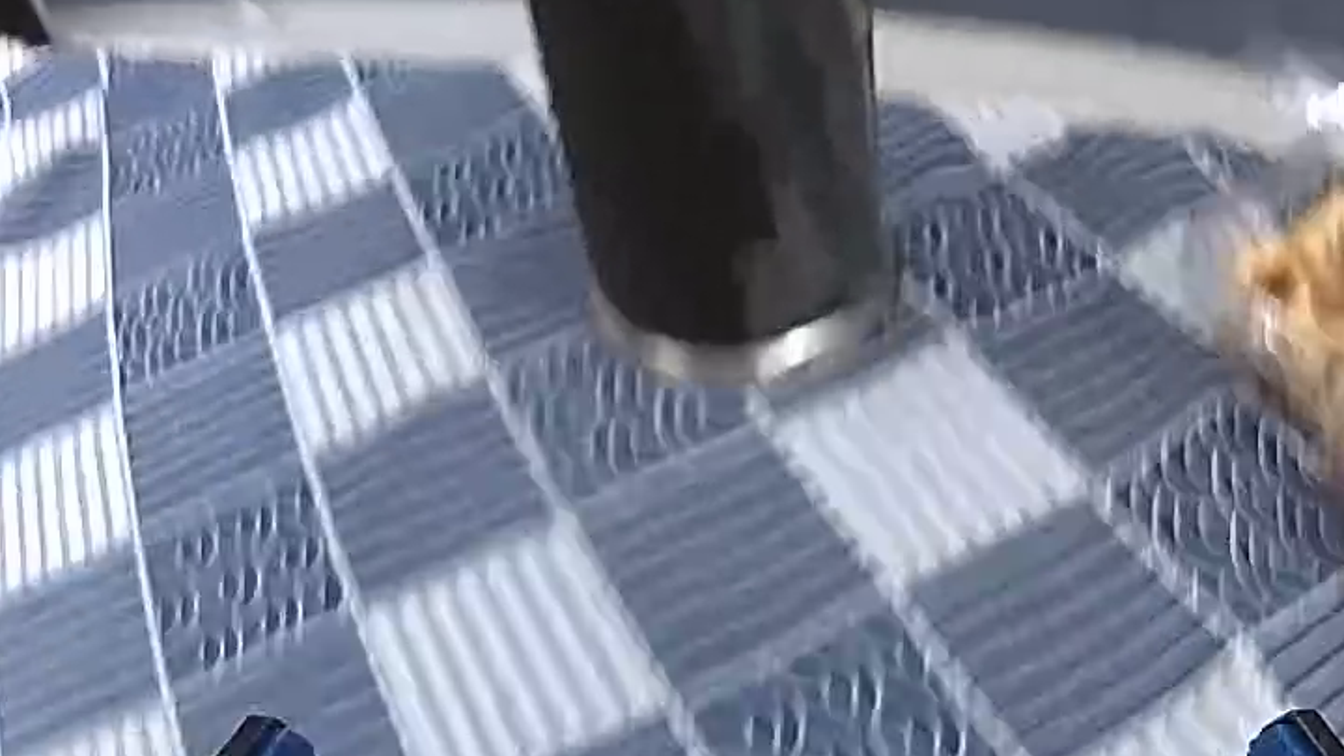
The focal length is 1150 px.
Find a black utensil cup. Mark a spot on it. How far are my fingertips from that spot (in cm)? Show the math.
Where the fingertips would meet: pixel (775, 721), depth ≈ 12.9 cm
Black utensil cup: pixel (712, 94), depth ≈ 31.4 cm
Forward = object depth − fingertip depth = 31.4 − 12.9 = 18.5 cm
Right of the fingertips ≈ -1.6 cm
Down from the fingertips ≈ -12.3 cm
Distance = √(forward² + right² + down²) = √(18.5² + (-1.6)² + (-12.3)²) = 22.3 cm
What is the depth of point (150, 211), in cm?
51.3
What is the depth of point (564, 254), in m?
0.455
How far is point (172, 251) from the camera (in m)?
0.488
